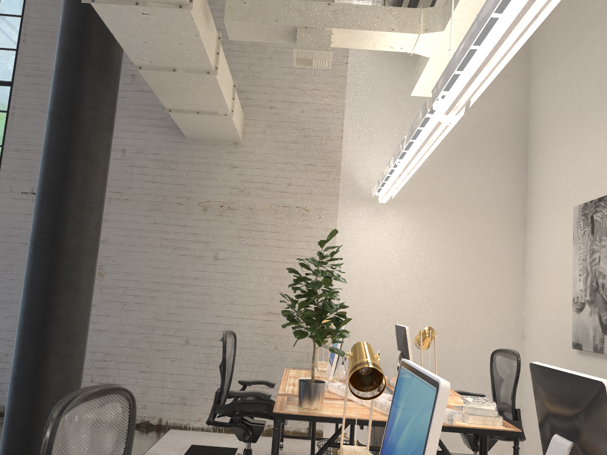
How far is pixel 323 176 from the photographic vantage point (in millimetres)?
5594

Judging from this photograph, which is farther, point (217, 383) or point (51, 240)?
point (217, 383)

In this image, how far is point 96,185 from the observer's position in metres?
4.29

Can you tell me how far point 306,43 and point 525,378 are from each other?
394 centimetres

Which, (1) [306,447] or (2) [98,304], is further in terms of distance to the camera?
(2) [98,304]

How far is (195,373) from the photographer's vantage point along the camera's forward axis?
5337mm

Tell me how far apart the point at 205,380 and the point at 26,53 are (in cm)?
405

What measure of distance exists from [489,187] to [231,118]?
2.79 meters

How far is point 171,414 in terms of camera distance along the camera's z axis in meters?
5.28

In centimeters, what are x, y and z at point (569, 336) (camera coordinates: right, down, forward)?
(225, 86, 446)

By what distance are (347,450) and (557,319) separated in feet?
11.3

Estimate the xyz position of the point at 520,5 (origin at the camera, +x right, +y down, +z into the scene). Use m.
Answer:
(0.74, -0.79, 1.80)

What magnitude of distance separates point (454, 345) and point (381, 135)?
232 cm

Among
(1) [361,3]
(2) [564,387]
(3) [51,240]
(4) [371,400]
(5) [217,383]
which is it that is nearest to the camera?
(2) [564,387]

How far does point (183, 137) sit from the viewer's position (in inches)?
222

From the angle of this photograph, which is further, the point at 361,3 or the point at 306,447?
the point at 361,3

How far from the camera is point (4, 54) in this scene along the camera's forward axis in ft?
20.0

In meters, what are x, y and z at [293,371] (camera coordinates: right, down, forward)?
(-0.09, 1.20, 4.67)

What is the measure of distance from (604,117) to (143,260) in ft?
14.5

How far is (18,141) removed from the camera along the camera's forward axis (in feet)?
18.5

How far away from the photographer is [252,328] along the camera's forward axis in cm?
539

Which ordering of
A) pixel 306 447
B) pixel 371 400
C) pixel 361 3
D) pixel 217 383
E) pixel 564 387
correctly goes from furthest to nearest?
pixel 361 3 → pixel 217 383 → pixel 306 447 → pixel 371 400 → pixel 564 387

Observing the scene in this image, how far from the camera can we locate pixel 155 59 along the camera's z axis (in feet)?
12.4
